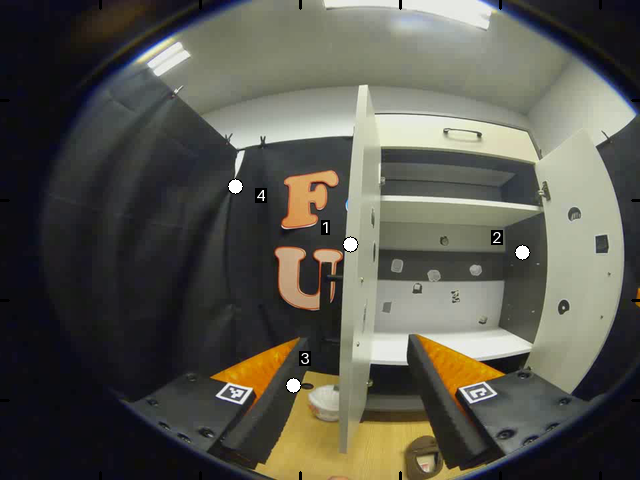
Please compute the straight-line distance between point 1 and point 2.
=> roughly 66.2 cm
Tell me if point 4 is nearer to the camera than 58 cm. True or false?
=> False
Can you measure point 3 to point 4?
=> Roughly 121.1 cm in a straight line.
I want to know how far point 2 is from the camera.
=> 46.0 cm or so.
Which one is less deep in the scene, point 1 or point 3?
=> I'd say point 3.
